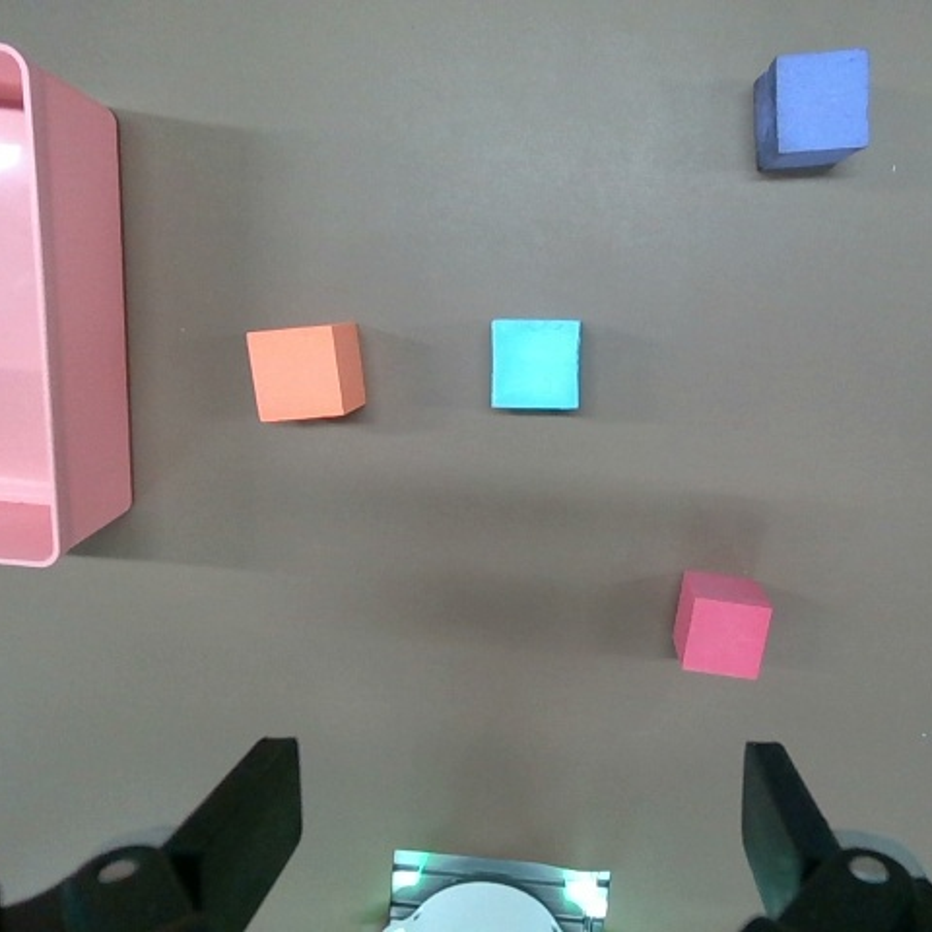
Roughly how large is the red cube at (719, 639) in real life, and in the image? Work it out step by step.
True size ≈ 7.8 cm
Opposite edges: (714, 675), (729, 575)
Size in the image = √((729 - 714)² + (675 - 575)²) = 101 px
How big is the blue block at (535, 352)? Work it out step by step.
True size ≈ 6.4 cm
Opposite edges: (535, 319), (535, 412)
Size in the image = 412 - 319 = 93 px
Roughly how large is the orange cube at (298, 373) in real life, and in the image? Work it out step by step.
True size ≈ 7.8 cm
Opposite edges: (253, 378), (364, 368)
Size in the image = √((364 - 253)² + (378 - 368)²) = 111 px
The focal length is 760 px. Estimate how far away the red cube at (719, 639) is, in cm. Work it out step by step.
Depth = focal length × true size / size in the image = 760 × 7.8 / 101 = 58.7 cm
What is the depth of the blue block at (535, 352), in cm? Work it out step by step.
Depth = focal length × true size / size in the image = 760 × 6.4 / 93 = 52.3 cm
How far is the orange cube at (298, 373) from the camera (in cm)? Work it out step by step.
Depth = focal length × true size / size in the image = 760 × 7.8 / 111 = 53.4 cm
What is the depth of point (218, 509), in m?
0.601
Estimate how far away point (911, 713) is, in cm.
63.8
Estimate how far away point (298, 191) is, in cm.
54.8
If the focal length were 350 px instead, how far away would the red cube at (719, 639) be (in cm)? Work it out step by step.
Depth = focal length × true size / size in the image = 350 × 7.8 / 101 = 27.0 cm
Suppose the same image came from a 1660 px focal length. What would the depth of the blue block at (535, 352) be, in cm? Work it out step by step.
Depth = focal length × true size / size in the image = 1660 × 6.4 / 93 = 114.2 cm
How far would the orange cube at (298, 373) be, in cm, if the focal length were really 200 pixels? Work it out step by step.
Depth = focal length × true size / size in the image = 200 × 7.8 / 111 = 14.1 cm
